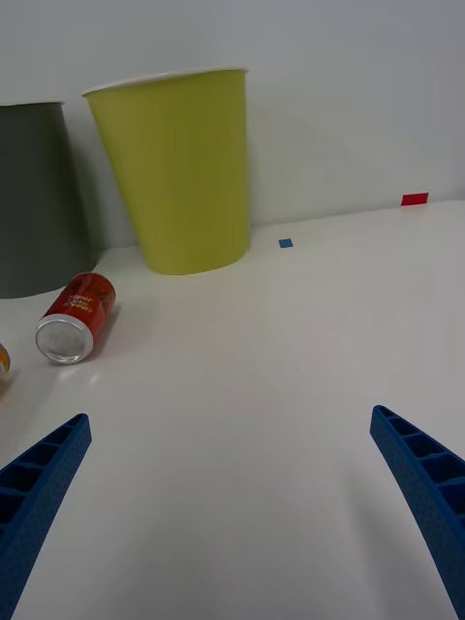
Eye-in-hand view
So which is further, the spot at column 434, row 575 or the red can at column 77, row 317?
red can at column 77, row 317

